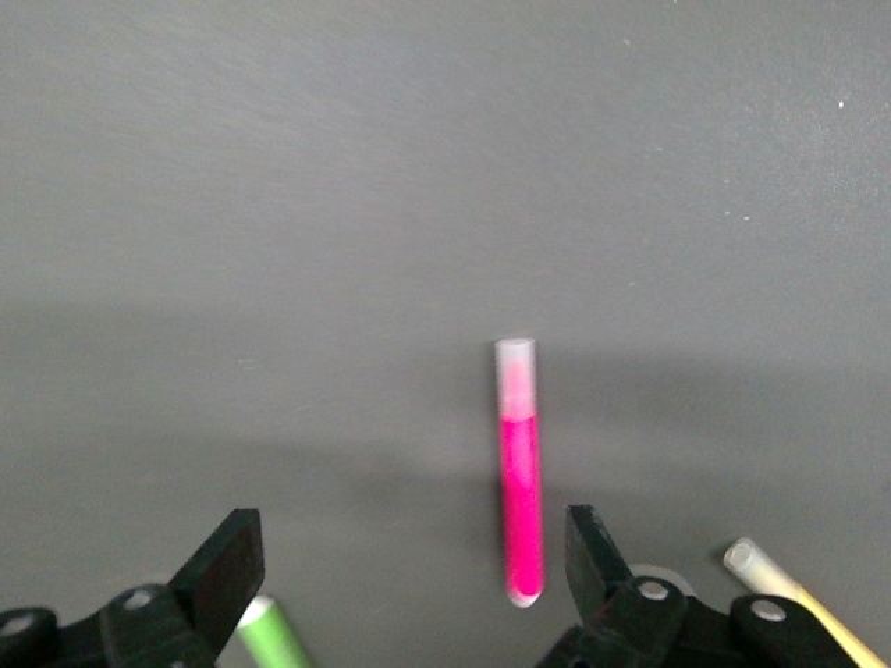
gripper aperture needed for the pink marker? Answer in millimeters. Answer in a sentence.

The physical width of the pink marker comes out to 18 millimeters.

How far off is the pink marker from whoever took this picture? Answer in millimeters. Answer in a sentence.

The scene depth at the pink marker is 245 millimeters.

